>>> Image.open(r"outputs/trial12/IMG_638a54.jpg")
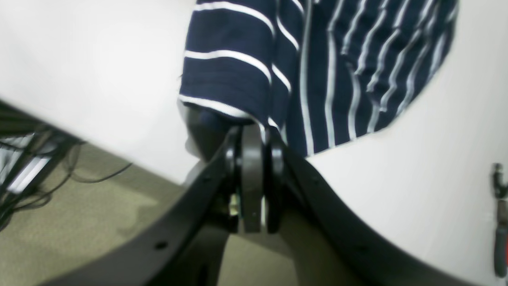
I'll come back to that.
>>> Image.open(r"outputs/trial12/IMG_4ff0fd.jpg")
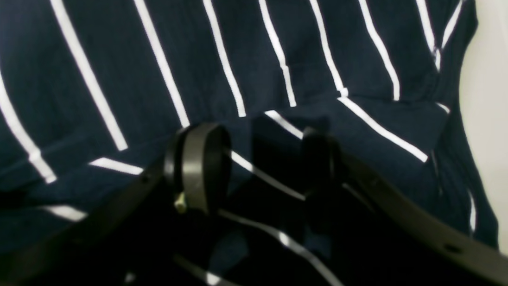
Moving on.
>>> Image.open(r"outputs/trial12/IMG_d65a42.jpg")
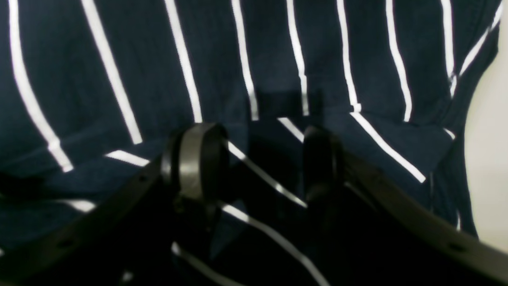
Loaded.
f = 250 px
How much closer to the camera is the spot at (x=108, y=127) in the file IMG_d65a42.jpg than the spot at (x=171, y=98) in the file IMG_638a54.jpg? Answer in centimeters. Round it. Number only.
5
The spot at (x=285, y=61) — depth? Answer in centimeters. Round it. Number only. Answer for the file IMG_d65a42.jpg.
14
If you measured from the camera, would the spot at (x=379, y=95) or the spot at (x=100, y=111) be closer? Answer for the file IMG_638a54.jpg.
spot at (x=100, y=111)
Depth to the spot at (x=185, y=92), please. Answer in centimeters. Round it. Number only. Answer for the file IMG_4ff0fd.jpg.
13
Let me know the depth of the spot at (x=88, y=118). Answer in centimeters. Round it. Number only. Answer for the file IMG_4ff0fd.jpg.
12
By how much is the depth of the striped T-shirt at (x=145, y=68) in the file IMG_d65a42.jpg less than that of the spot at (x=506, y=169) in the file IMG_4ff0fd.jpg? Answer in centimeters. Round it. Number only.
4
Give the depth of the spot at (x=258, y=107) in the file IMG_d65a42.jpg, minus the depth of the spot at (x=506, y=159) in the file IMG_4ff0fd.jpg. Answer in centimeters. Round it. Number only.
-3
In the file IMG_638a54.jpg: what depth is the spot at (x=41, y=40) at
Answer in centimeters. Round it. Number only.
14
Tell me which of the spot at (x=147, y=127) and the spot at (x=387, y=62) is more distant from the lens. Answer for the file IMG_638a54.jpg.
spot at (x=387, y=62)
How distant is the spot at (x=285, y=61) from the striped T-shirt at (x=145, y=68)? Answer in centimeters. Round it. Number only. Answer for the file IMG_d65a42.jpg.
7
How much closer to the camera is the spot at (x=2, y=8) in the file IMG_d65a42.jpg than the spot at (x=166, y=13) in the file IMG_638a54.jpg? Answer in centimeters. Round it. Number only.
6
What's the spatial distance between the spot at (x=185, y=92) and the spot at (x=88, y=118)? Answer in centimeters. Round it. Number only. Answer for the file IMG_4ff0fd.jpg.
5
